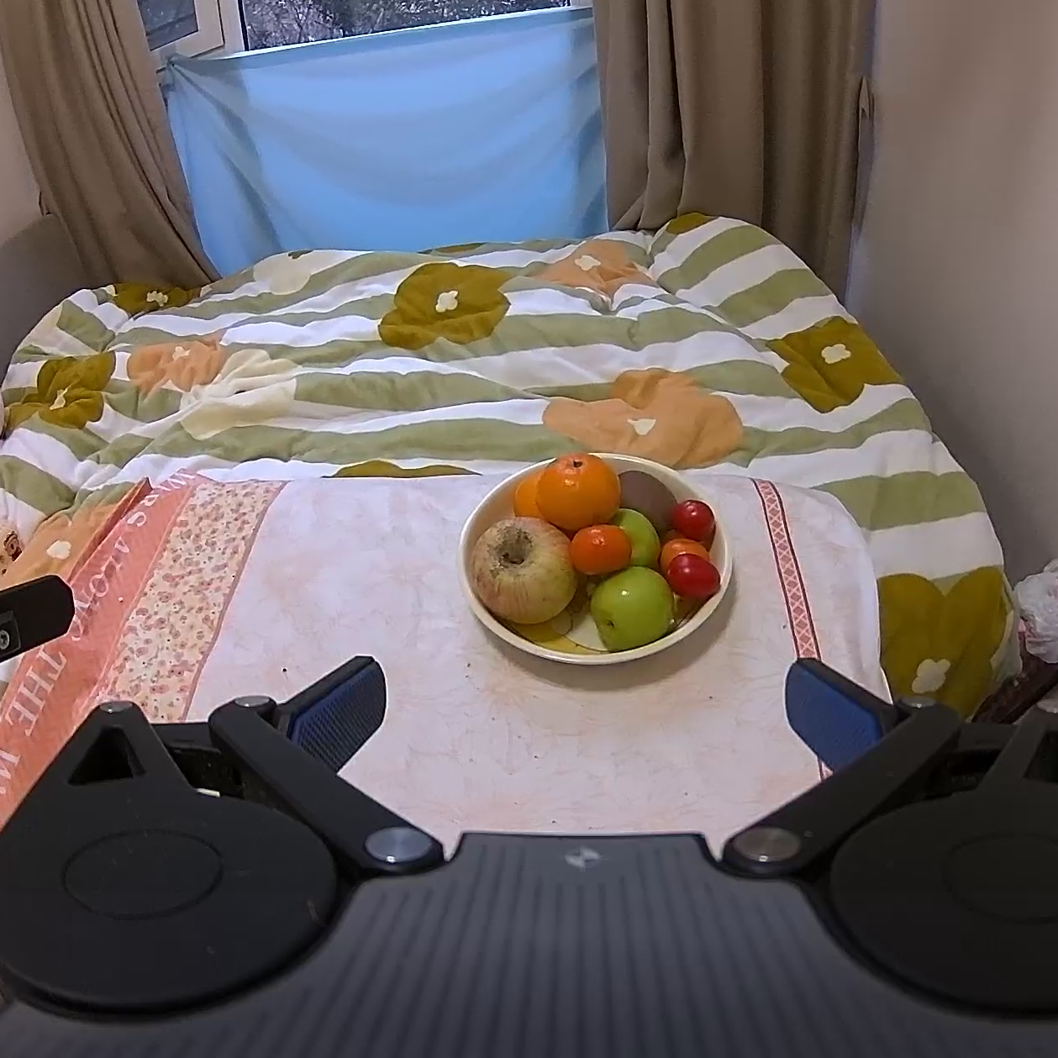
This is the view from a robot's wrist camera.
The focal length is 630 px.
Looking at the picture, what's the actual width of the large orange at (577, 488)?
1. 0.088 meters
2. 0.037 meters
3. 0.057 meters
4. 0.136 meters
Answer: 3
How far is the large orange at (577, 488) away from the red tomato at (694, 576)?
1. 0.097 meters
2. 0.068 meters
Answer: 1
